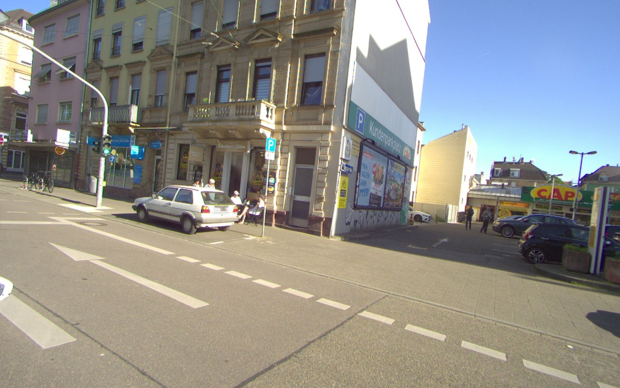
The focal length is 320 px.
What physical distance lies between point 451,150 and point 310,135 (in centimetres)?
3595

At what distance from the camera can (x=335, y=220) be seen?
484 inches

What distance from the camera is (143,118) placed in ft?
60.7

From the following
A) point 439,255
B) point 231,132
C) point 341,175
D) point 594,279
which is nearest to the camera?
point 594,279

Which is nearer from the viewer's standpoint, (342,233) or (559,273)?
(559,273)

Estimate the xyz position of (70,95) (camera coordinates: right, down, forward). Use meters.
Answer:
(-17.45, -7.47, 23.08)

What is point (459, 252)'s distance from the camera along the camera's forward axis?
12.4 meters

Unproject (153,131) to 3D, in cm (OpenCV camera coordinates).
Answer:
(-866, -374, 1750)

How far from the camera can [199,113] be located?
576 inches

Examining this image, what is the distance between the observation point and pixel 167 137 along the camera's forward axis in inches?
679

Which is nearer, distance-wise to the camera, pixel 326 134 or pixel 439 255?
pixel 439 255

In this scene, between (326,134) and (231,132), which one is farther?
(231,132)

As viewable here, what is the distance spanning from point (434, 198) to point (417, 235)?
29635 millimetres

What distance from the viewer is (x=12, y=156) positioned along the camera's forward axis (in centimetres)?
3706

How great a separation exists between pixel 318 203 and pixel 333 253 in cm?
343

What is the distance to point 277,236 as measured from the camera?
37.2ft

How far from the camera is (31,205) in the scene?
12687 millimetres

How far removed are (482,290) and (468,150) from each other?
42.4 m

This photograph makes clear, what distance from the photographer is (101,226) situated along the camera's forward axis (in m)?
9.73

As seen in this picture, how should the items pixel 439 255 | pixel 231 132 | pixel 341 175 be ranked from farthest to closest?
pixel 231 132 → pixel 341 175 → pixel 439 255

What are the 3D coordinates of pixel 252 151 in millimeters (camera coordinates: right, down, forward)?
(-2703, -2255, 14551)

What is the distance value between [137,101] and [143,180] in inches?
189

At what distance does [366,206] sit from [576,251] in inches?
302
